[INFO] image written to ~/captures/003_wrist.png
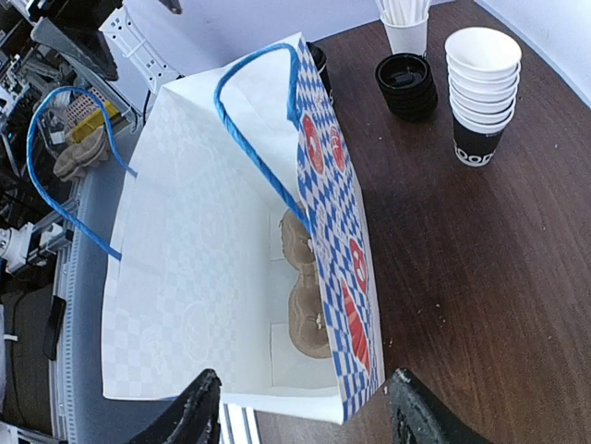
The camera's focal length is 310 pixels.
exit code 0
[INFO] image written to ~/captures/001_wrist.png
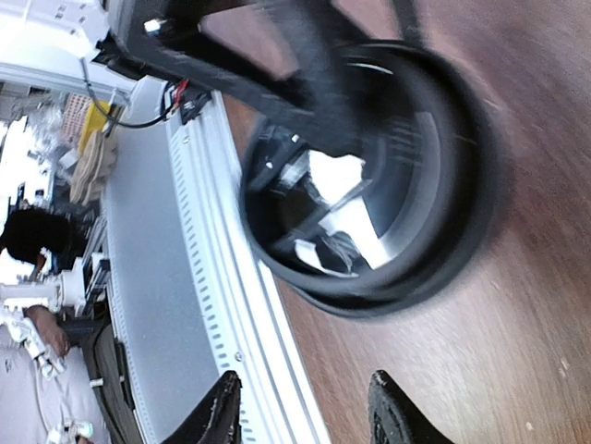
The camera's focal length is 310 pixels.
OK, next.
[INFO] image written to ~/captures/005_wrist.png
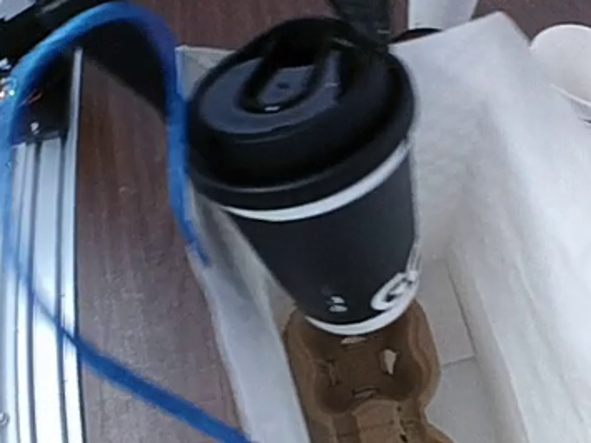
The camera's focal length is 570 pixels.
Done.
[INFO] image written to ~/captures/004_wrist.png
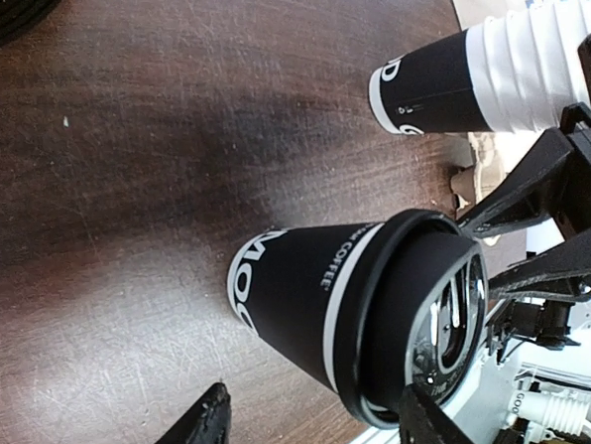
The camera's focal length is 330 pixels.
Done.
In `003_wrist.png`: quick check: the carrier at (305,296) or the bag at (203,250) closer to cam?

The bag.

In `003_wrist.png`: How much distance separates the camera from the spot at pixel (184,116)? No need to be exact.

0.31 metres.

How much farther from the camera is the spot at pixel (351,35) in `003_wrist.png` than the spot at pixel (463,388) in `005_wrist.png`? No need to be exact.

0.23 metres.

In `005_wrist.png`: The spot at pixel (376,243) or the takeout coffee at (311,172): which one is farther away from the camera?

The spot at pixel (376,243).

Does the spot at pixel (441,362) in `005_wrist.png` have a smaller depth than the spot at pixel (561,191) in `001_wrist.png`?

Nope.

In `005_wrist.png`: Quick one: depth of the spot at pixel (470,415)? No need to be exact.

0.42 metres.

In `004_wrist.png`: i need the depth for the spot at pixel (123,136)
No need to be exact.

0.15 metres.

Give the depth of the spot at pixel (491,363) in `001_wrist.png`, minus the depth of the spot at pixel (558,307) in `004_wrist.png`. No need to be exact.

-0.27 metres.

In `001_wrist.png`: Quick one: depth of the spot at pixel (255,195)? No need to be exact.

0.10 metres.

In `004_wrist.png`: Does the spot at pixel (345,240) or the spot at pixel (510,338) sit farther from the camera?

The spot at pixel (510,338).

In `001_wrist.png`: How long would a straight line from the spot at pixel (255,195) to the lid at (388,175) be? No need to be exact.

0.05 metres.

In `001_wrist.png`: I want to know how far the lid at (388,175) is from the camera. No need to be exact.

0.07 metres.

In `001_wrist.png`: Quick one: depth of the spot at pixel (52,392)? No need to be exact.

0.58 metres.

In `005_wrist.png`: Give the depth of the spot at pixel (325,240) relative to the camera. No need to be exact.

0.20 metres.

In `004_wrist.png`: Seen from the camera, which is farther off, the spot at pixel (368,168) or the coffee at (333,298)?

The spot at pixel (368,168).

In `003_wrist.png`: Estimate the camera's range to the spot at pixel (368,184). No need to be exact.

0.47 metres.

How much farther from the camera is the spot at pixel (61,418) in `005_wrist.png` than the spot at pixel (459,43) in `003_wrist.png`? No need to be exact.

0.13 metres.

